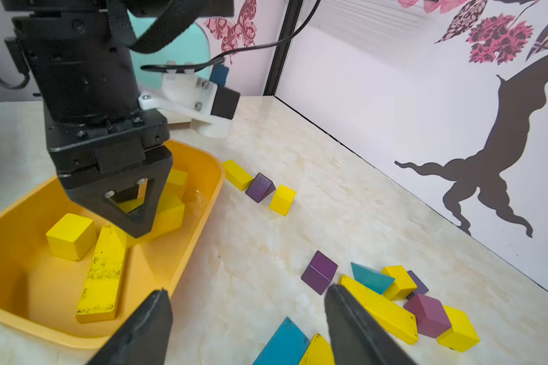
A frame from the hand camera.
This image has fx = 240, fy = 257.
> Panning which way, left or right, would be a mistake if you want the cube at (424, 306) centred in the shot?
left
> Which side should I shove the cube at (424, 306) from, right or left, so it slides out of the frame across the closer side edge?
left
